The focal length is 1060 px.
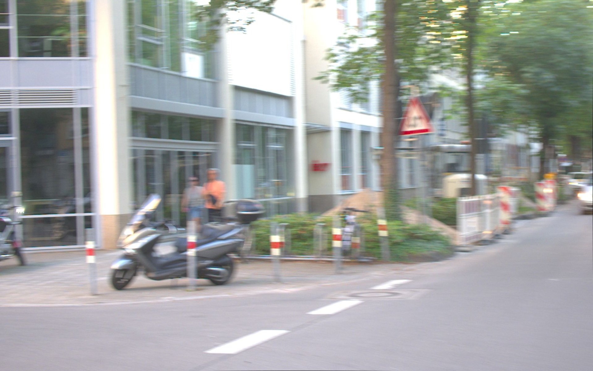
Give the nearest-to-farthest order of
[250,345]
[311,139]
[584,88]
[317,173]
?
[250,345] < [311,139] < [317,173] < [584,88]

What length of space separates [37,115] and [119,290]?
7604mm

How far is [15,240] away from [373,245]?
6.39 meters

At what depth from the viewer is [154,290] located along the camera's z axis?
15342 mm

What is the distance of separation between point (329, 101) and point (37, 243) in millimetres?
18339

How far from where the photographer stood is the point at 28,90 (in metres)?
21.8

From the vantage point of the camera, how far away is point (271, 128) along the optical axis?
34203mm

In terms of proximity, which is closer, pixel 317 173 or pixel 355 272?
pixel 355 272

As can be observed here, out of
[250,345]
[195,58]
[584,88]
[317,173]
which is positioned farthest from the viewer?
[584,88]

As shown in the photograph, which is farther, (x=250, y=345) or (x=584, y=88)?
(x=584, y=88)

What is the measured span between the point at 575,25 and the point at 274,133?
17.4 m

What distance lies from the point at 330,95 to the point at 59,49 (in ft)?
53.9

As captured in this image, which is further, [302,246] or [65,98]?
[65,98]

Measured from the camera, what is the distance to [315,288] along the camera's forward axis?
1538cm

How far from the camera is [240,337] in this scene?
9.94 m

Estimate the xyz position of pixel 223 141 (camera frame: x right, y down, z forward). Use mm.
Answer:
(-1881, -1062, 28107)

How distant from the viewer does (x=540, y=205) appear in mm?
37859

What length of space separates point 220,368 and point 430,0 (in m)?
23.1

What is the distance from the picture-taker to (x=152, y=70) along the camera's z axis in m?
24.1

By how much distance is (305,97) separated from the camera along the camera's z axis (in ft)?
113

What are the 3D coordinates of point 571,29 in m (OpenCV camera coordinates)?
(10.99, -5.99, 41.94)

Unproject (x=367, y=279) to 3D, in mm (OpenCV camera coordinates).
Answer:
(1132, 1508, 16521)

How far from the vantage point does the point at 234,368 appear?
818cm
